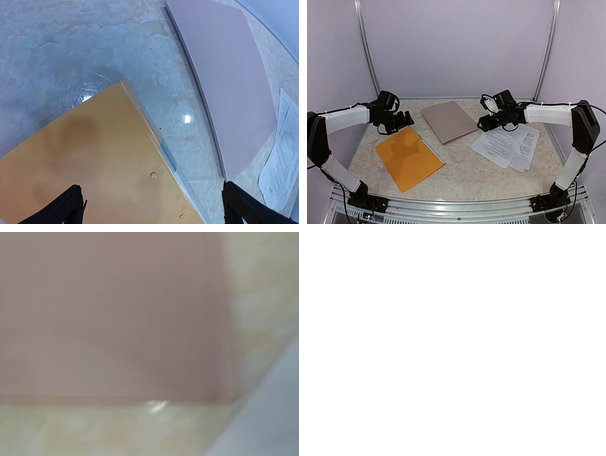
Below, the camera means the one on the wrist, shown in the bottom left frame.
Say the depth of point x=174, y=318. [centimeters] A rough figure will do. 23 cm.
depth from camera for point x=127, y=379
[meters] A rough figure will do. 0.22 m.
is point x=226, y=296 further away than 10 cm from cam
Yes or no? Yes.
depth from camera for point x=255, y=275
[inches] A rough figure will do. 9 in.
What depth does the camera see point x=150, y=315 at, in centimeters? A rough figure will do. 23 cm.
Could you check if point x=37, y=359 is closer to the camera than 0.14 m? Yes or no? No.
